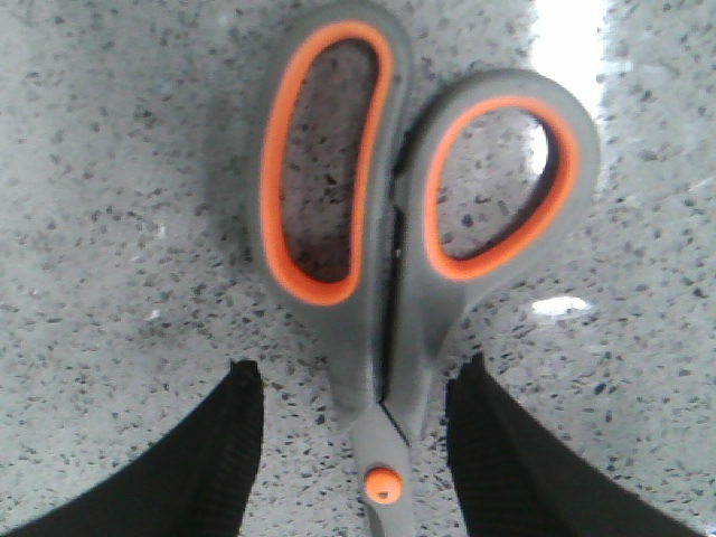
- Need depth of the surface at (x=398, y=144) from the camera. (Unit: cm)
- 12.7 centimetres.
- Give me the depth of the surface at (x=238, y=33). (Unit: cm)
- 13.1 centimetres.
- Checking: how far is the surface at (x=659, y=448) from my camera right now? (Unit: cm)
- 14.4 centimetres.
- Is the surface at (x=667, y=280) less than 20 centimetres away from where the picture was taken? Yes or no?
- Yes.
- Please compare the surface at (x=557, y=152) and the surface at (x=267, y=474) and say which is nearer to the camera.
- The surface at (x=557, y=152).
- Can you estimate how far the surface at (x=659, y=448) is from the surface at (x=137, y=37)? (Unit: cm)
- 16.7 centimetres.
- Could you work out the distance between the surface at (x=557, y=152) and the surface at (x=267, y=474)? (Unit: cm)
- 12.0 centimetres.
